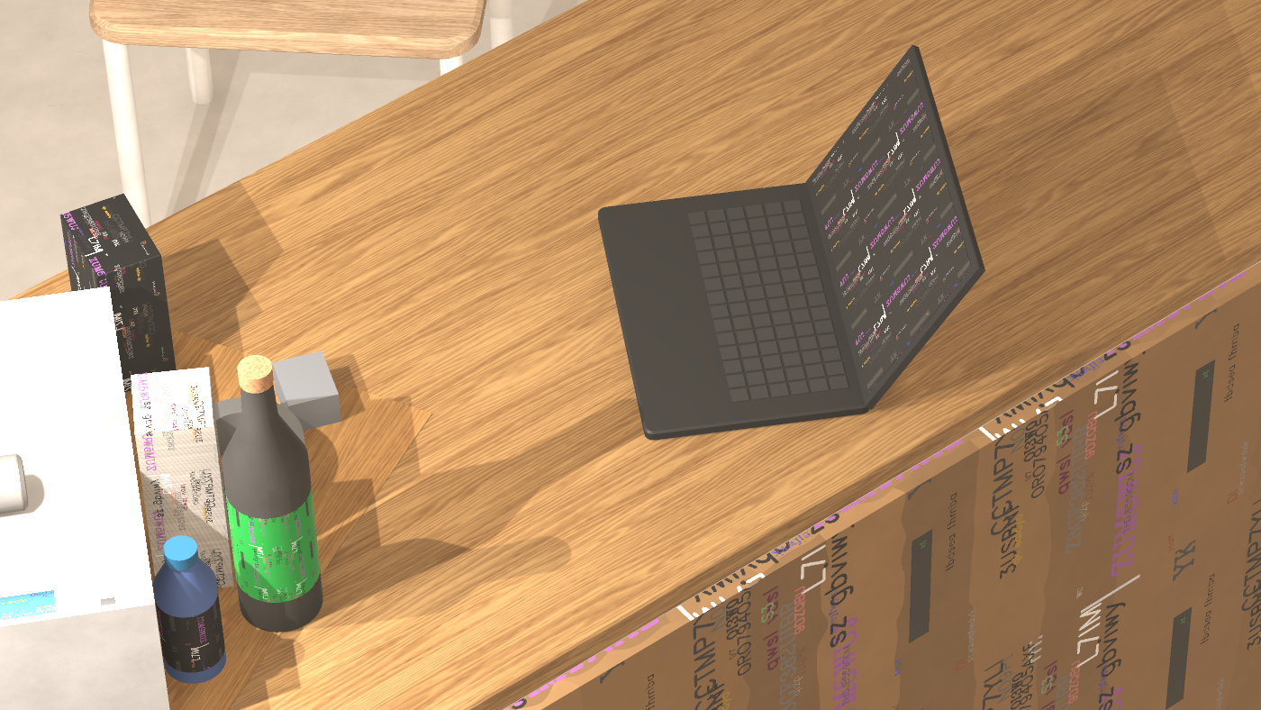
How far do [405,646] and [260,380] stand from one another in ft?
1.055

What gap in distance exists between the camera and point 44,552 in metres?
4.259

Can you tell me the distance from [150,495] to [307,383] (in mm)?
278

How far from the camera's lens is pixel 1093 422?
4.254m

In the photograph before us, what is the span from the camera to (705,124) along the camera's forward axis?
15.282ft

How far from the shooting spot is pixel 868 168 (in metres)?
4.477

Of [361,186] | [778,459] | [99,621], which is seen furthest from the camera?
[361,186]

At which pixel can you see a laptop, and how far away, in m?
(796, 277), 4.481 m

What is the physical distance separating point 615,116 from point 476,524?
1.879 feet

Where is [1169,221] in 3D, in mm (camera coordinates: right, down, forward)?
(528, -131, 4543)

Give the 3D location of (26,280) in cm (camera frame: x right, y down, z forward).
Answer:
(-72.0, -8.9, 552.7)

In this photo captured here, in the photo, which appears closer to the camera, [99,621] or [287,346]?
[99,621]

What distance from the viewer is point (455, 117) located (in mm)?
4674

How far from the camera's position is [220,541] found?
4.183 m

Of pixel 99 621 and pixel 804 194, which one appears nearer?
pixel 99 621

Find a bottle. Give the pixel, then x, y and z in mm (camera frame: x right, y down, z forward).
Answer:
(188, 614), at (-389, 228, 4081)

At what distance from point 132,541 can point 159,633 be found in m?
0.160

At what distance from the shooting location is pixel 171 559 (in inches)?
159.51

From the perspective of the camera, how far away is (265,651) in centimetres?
417.1
